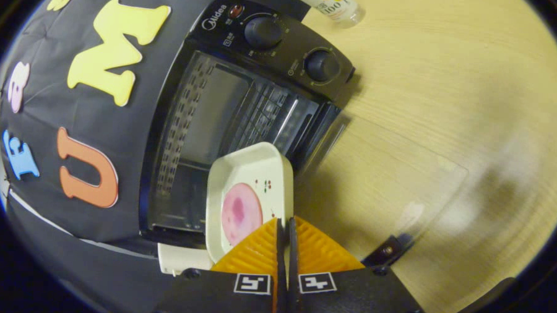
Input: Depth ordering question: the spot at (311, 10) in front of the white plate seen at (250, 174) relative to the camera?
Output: no
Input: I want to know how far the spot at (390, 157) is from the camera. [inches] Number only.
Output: 6.9
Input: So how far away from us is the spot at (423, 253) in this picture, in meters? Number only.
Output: 0.120
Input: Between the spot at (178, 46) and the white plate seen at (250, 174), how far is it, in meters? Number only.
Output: 0.502
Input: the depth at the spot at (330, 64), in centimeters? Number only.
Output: 17.5
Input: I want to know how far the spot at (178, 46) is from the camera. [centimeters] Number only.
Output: 42.3
